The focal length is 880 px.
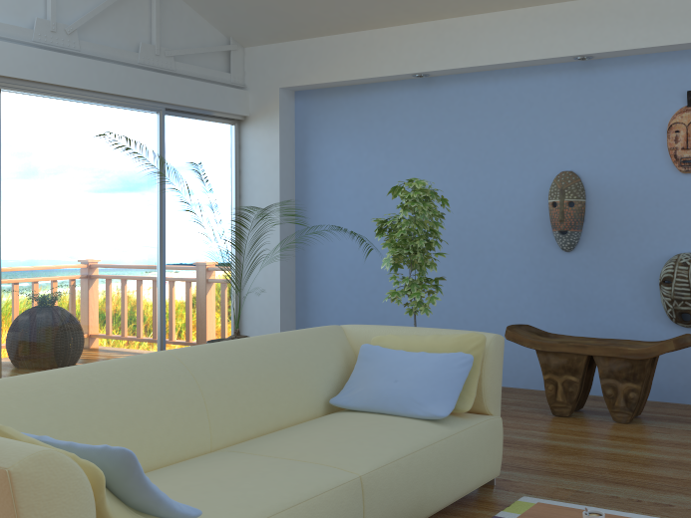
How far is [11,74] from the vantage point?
5.24 m

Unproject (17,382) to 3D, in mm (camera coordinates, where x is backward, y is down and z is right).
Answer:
(-2687, 364, -973)

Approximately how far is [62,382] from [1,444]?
91cm

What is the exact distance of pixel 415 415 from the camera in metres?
3.41

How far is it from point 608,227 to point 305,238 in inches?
95.6

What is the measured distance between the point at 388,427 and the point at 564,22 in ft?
11.1

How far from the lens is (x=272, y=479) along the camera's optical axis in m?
2.64

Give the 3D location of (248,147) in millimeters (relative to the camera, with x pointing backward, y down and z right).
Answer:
(-7051, -887, -769)

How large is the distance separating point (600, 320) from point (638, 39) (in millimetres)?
1801

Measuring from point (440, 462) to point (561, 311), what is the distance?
2.92 metres

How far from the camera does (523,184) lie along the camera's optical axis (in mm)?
5981

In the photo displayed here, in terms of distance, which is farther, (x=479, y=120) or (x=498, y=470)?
(x=479, y=120)

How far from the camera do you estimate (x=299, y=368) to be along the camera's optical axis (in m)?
3.63

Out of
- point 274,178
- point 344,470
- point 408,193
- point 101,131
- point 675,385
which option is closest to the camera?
point 344,470

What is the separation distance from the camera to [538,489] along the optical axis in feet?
12.2

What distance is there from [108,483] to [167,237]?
14.7ft

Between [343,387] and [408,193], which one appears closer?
[343,387]

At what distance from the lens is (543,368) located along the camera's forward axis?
5.18 meters

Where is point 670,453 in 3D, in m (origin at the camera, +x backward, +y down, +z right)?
(-4.26, 0.94, 1.57)

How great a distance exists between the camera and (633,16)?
5.33m

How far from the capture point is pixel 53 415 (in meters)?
2.65

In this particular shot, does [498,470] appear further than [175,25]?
No

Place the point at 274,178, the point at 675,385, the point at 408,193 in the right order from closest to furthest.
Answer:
the point at 408,193 < the point at 675,385 < the point at 274,178
